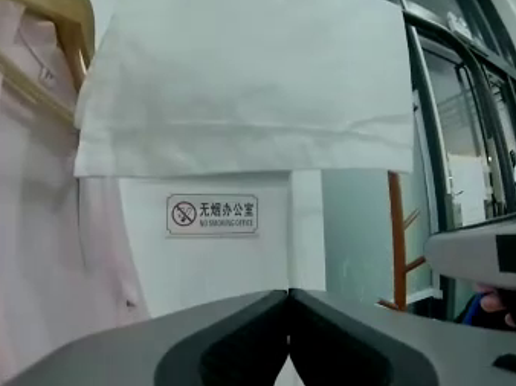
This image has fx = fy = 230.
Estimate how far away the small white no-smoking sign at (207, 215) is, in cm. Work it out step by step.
Actual span ~ 24.9 cm
Edge pixels: (167, 216), (259, 214)
Apparent span = sqrt((259 - 167)**2 + (216 - 214)**2) = 92 px
Distance = focal length * actual span / apparent span = 230 * 24.9 / 92 = 62.2 cm
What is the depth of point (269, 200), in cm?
65.3
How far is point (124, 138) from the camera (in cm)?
21.8
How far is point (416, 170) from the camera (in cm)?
130.7
